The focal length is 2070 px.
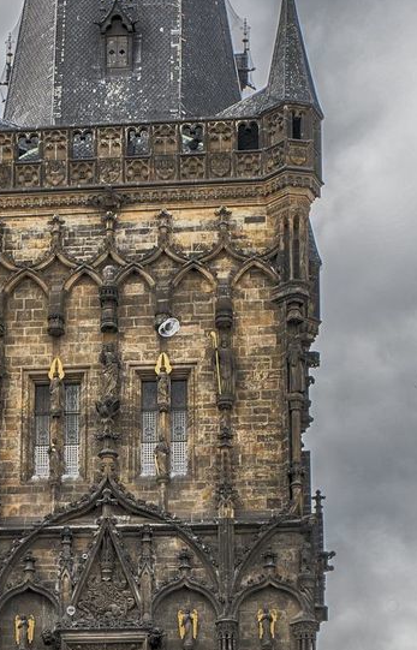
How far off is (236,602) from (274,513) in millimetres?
2530

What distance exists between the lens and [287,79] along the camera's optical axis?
5627cm

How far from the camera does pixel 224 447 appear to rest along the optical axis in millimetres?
52431

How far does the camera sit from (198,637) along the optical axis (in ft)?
168

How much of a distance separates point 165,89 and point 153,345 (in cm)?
811

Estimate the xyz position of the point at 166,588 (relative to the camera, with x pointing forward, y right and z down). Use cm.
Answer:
(5154, -105, 659)

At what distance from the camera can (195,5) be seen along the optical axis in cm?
5983

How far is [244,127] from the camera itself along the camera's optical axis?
56.2 meters

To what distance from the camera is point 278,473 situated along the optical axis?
52.4 metres

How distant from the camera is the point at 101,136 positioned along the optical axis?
56.2 m

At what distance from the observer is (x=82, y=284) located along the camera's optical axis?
54883 millimetres

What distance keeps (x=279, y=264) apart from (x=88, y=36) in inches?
392

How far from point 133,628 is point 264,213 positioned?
38.7ft

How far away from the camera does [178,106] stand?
57434 millimetres

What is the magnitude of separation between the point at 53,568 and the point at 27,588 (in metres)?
0.83

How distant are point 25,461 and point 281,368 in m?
7.06

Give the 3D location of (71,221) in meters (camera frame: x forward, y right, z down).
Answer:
(55.66, -3.68, -2.77)

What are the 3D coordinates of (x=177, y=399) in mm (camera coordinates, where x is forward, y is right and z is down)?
(53832, -813, 1939)
